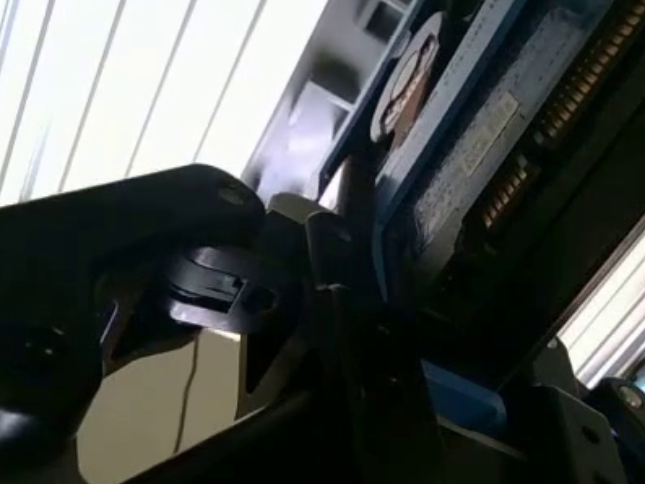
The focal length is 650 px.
Can you tell how far point (278, 184) is from the camera? [mm] 479 millimetres
Could you figure out which of point (296, 67) and point (150, 237) is farther away? point (296, 67)
Work out which of point (465, 59) and point (559, 23) is closer to the camera. point (559, 23)
What distance separates point (52, 108) from the camera? [mm] 474 millimetres
Length of the straight line joining point (140, 60) and point (150, 237)? [mm] 389 millimetres
